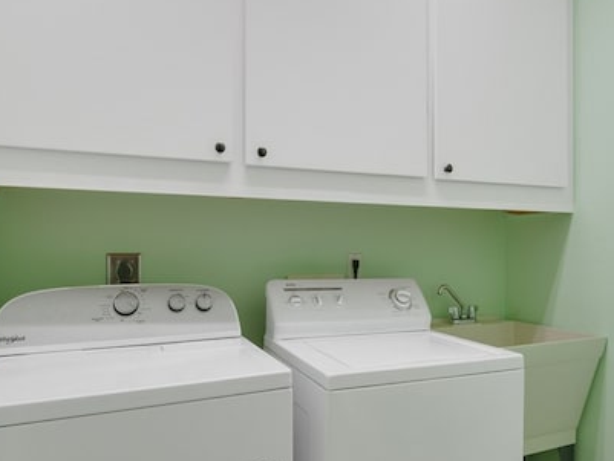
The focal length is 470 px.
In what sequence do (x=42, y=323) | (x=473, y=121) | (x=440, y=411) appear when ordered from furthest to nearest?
(x=473, y=121) > (x=42, y=323) > (x=440, y=411)

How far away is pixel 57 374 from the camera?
1112 millimetres

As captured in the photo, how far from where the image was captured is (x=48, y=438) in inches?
34.8

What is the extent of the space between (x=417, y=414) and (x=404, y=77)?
1.07 meters

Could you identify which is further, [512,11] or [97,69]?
[512,11]

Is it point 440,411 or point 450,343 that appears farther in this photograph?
point 450,343

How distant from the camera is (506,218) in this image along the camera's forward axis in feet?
7.36

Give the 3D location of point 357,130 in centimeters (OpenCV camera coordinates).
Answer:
(17, -32, 152)

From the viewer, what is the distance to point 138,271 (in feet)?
5.53

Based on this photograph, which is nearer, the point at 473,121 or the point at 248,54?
the point at 248,54

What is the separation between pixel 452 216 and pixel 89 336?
154 cm

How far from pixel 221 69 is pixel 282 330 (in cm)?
82

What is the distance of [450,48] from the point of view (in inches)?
64.8

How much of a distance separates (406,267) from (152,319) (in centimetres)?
109

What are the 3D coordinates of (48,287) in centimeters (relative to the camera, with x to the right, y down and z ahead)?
(-83, 19, 161)

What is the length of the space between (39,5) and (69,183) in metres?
0.44

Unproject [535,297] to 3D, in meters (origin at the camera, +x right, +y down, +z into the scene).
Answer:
(1.04, 0.31, 2.04)

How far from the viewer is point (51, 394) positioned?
934mm

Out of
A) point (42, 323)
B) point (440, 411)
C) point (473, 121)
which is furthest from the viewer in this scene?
point (473, 121)

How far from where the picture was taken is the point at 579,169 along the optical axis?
1825mm

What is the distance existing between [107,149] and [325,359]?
0.79 m

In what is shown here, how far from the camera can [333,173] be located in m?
1.50

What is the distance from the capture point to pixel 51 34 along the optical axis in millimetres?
1260
